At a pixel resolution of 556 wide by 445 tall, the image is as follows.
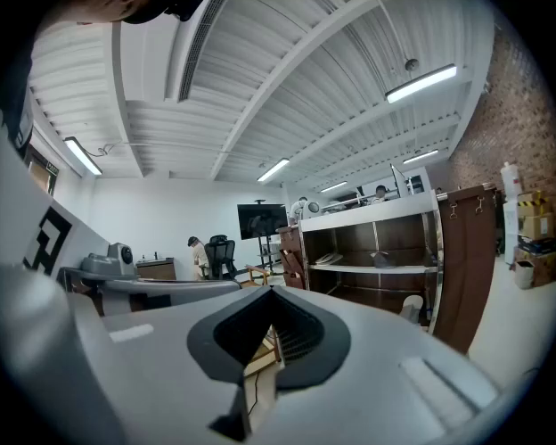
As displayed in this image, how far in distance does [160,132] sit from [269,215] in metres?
2.624

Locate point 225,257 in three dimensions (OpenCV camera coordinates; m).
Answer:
(-0.860, 0.578, 2.089)

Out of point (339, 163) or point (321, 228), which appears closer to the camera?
point (321, 228)

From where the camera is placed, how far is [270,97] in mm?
1485

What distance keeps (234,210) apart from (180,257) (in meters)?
1.881

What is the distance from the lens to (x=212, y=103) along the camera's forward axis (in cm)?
135.7

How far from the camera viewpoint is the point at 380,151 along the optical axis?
9.621ft

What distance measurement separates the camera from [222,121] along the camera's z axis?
175.6 centimetres

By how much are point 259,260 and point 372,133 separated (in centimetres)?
455.1

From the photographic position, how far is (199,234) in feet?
9.808

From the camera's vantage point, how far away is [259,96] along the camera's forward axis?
1.291 meters

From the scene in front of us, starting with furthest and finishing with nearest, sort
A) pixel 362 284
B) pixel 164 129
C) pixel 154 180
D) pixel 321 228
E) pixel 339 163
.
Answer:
pixel 339 163
pixel 154 180
pixel 164 129
pixel 362 284
pixel 321 228

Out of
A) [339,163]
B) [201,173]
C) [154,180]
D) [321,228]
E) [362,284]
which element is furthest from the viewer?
[339,163]

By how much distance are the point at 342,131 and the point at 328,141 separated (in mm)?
362

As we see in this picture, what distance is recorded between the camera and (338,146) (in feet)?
9.799

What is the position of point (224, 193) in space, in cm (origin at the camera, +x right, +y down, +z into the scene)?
(-152.1, -80.7, 356.7)

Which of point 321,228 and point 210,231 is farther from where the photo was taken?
point 210,231

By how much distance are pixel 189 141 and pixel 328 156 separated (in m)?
3.442

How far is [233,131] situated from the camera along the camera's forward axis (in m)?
1.960

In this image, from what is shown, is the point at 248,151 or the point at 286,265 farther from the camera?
the point at 248,151

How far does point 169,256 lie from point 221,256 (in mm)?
1606

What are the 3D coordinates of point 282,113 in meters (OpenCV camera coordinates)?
(0.092, -1.777, 1.827)

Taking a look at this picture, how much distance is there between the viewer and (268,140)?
8.157 ft
